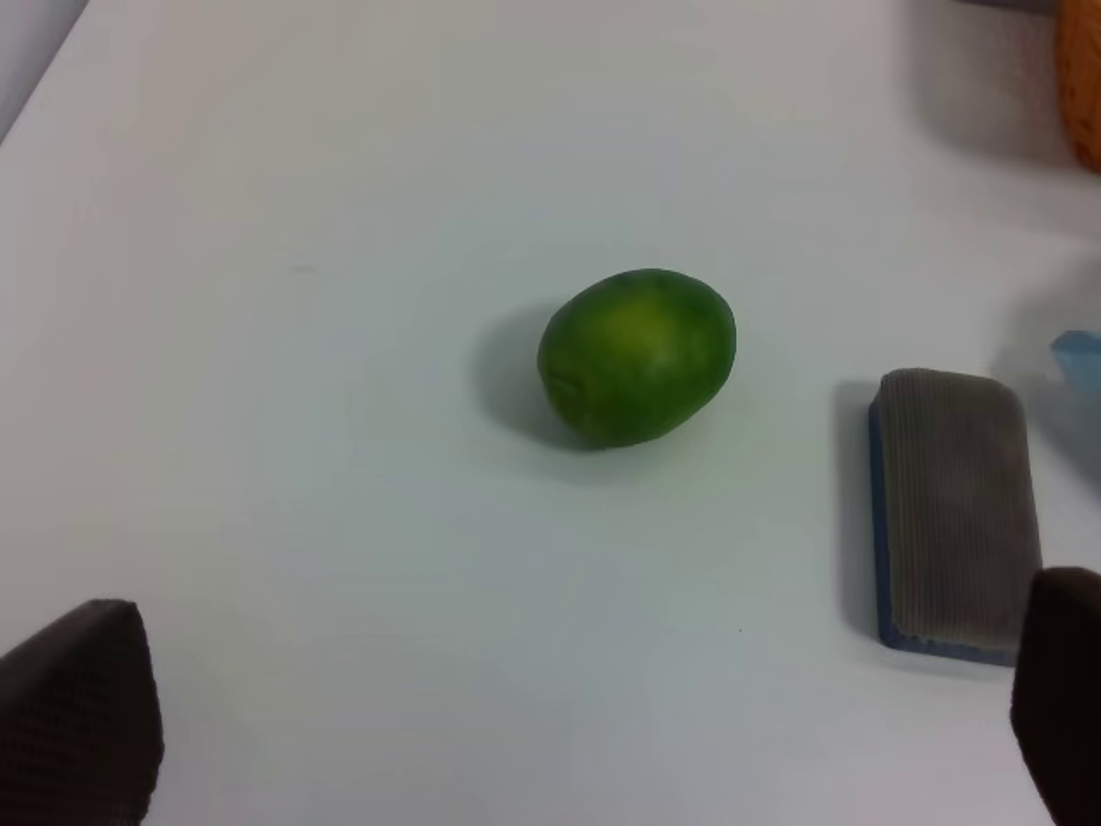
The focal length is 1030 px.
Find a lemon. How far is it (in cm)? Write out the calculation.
Position in the image: (637, 357)
Endpoints: (556, 410), (719, 296)
Span in pixels = √((719 - 556)² + (410 - 296)²) = 199 px
Real span ≈ 5.6 cm
Depth = focal length · real span / span in pixels = 1030 · 5.6 / 199 = 29.0 cm
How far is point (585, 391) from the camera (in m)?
0.288
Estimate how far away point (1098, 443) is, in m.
0.316
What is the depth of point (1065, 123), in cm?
38.5
